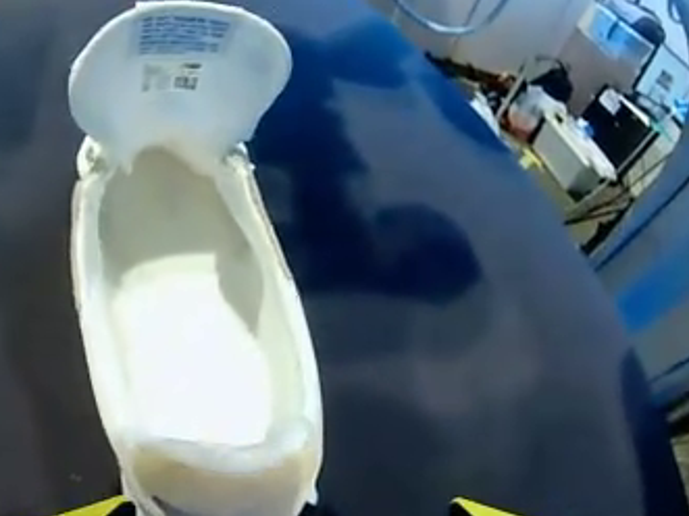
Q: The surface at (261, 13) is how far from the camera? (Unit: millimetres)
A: 558 millimetres
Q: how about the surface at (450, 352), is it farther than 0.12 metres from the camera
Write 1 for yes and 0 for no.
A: 1
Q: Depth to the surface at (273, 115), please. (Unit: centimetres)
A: 39.0 centimetres
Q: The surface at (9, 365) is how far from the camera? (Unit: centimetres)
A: 18.7 centimetres
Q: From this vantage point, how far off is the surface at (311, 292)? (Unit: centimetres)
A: 27.9 centimetres
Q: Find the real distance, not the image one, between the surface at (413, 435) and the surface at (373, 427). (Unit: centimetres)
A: 2.5 centimetres
